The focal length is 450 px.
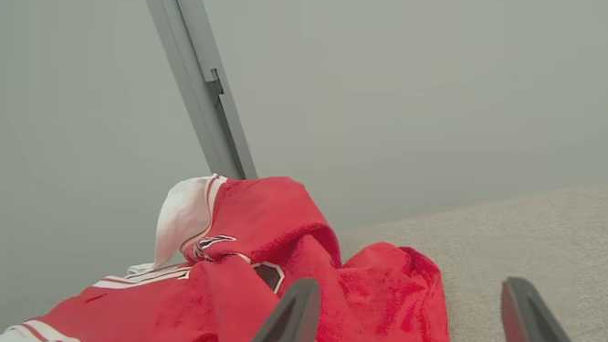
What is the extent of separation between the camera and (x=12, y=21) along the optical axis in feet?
2.305

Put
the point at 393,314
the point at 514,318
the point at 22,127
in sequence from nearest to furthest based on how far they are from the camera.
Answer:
the point at 514,318 → the point at 393,314 → the point at 22,127

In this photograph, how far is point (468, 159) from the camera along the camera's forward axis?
2.344ft

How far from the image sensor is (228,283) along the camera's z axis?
0.268 meters

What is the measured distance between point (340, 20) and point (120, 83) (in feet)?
1.042

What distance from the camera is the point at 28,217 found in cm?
78.5

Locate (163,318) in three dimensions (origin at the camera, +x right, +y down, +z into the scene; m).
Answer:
(-0.087, 0.092, 0.294)

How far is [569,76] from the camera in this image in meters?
0.664

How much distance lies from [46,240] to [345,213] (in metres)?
0.472

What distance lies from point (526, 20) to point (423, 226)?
423 mm

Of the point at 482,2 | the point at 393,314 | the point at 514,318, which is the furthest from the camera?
the point at 482,2

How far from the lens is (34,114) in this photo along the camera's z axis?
29.05 inches

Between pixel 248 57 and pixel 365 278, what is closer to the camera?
pixel 365 278

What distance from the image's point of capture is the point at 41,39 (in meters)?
0.707

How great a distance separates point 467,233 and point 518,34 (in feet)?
1.394

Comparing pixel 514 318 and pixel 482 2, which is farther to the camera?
pixel 482 2

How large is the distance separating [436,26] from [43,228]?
67.4 cm

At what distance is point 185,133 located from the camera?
0.737 metres

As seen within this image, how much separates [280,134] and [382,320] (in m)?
0.494

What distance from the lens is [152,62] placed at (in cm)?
71.0

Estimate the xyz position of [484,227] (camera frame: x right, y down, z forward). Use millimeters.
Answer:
(154, 46, 369)

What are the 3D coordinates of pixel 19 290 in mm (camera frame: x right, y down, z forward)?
(-462, 200, 821)

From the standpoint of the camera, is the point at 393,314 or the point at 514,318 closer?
the point at 514,318
